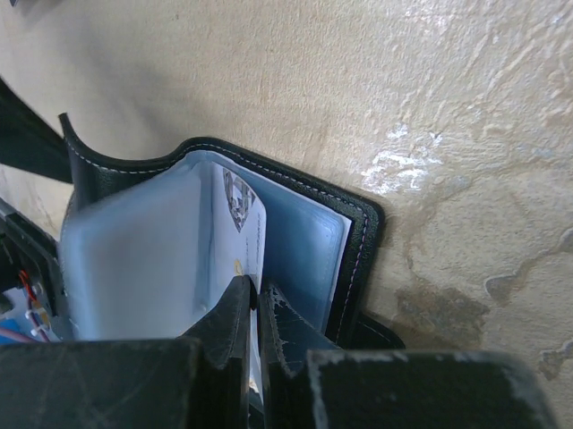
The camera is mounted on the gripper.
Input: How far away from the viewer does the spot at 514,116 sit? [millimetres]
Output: I'd estimate 86 millimetres.
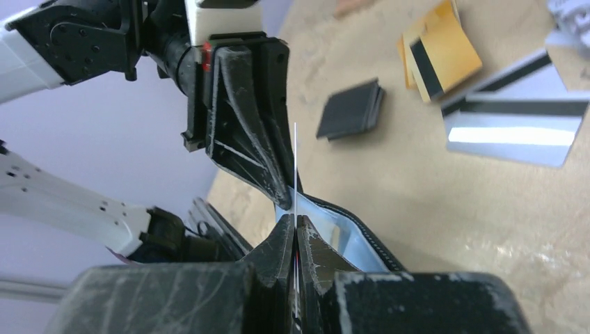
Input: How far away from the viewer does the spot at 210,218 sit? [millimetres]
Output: I'd estimate 671 millimetres.
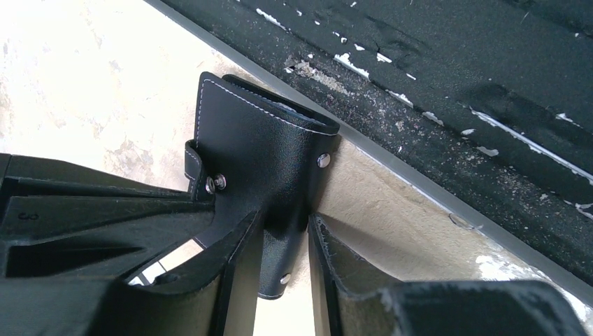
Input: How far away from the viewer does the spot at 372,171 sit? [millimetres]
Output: I'd estimate 128 millimetres.
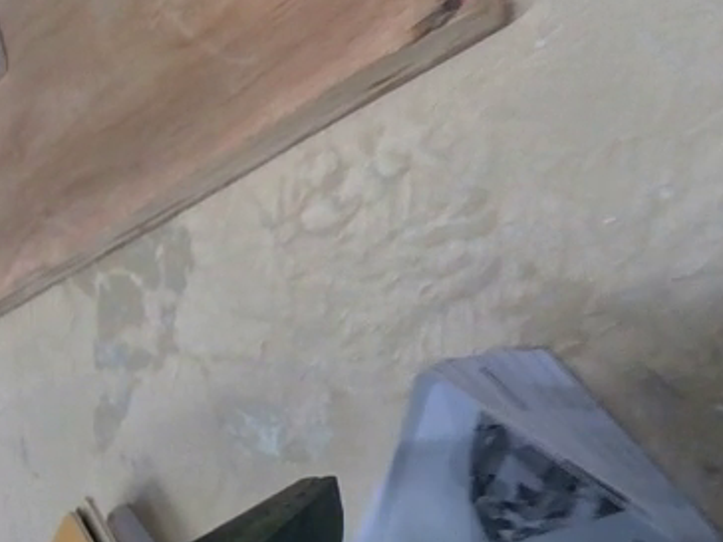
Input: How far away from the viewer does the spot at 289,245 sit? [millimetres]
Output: I'd estimate 226 millimetres.
